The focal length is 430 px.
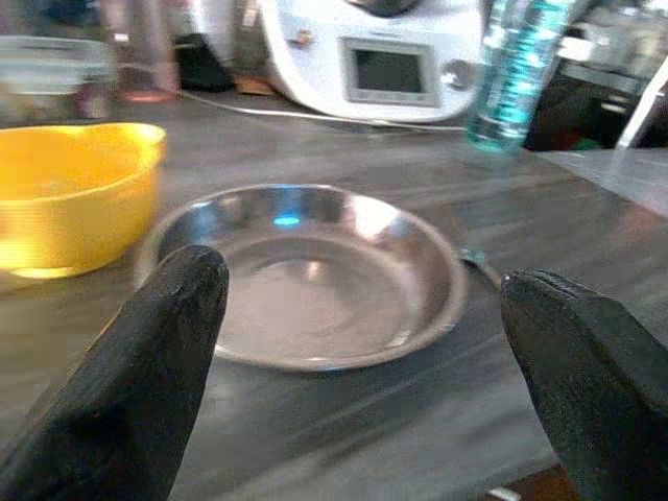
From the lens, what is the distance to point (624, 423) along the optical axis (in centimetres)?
6.1

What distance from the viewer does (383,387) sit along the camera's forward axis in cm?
18.5

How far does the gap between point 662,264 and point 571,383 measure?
31.6cm

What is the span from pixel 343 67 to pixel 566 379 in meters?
0.486

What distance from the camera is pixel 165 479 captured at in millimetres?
70

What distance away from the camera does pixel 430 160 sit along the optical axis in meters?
0.457

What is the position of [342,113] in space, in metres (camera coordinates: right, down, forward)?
(0.009, -0.160, 0.491)

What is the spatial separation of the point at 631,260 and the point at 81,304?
14.34 inches

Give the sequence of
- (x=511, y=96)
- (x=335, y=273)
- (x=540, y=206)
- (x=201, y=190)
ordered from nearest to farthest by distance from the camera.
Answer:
(x=335, y=273)
(x=201, y=190)
(x=540, y=206)
(x=511, y=96)

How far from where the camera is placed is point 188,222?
0.228 m

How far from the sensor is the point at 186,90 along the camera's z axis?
55.9 cm

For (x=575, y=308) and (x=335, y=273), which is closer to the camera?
(x=575, y=308)

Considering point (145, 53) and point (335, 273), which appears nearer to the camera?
point (335, 273)

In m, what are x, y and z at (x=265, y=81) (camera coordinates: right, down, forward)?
(-0.097, -0.234, 0.583)

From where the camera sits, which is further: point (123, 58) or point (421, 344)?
point (123, 58)

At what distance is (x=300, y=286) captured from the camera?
0.773ft

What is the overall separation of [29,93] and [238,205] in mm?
256

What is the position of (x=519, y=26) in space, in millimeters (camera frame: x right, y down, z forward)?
(191, -233, 434)

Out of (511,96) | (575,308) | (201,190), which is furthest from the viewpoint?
(511,96)

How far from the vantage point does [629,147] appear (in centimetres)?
62.1

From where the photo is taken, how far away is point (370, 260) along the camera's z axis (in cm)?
25.9

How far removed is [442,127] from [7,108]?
46.3cm

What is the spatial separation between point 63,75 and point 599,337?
44.7 cm
